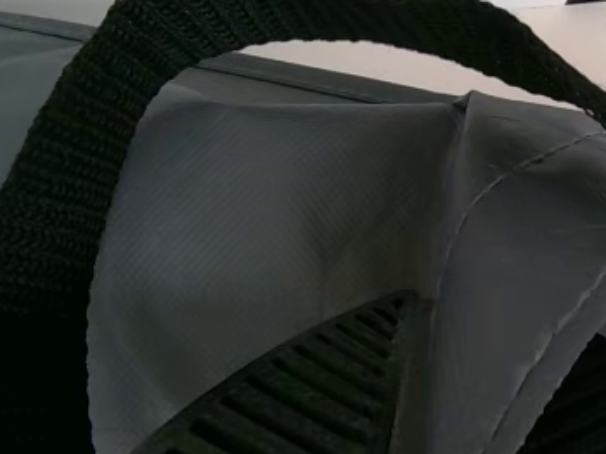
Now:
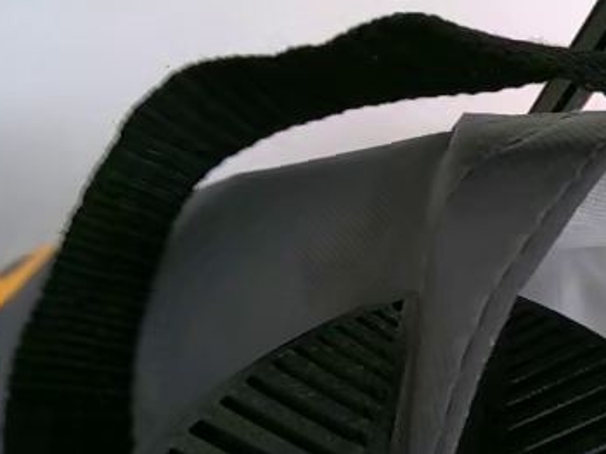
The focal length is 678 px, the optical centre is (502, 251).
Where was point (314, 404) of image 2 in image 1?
on the gripper
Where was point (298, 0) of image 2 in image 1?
out of view
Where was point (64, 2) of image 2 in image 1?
out of view
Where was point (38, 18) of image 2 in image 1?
out of view
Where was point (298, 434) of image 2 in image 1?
on the gripper
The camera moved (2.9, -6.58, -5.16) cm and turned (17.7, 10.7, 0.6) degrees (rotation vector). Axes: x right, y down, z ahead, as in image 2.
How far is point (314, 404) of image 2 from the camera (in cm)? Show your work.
Match in image 1: it moves with the camera, so can't triangulate
Estimated depth ≈ 9.4 cm
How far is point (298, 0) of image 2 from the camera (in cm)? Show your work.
Match in image 1: out of view, so can't triangulate
Estimated depth ≈ 30.5 cm
